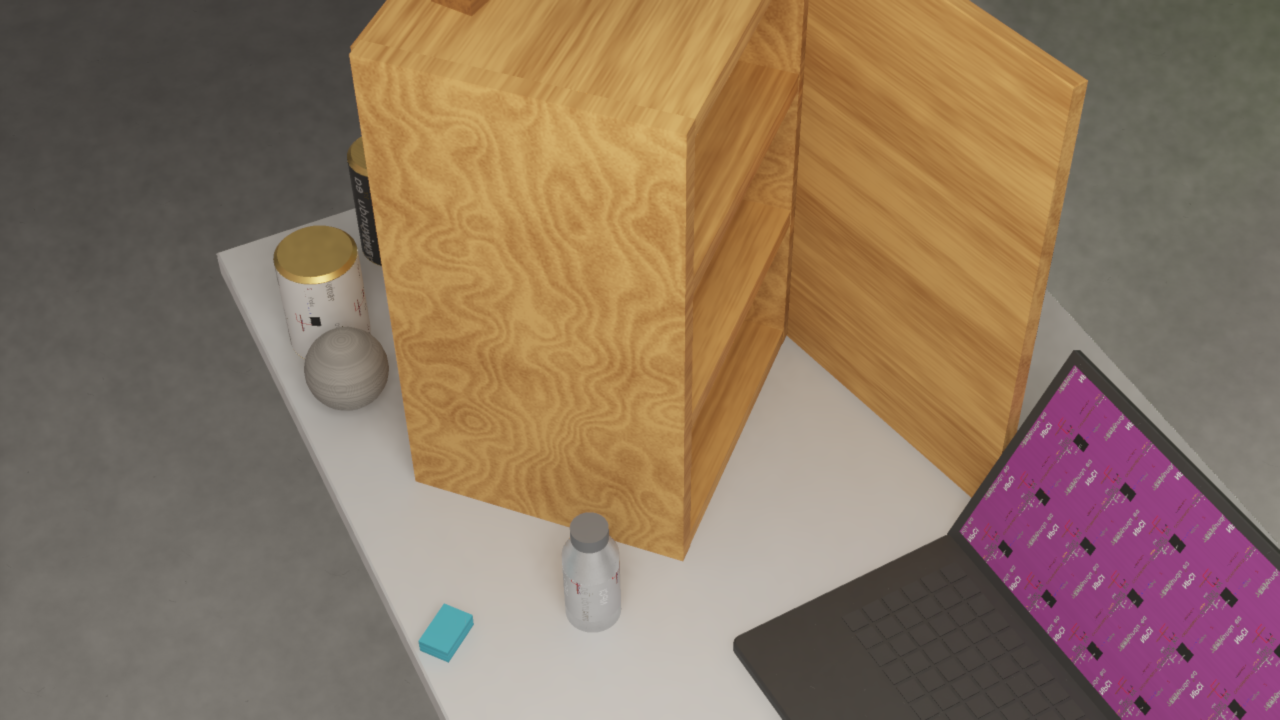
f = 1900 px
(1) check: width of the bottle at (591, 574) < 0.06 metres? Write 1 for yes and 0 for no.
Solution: 1
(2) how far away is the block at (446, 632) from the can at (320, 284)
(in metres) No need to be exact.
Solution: 0.3 metres.
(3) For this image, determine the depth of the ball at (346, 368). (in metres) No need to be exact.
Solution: 1.6 metres.
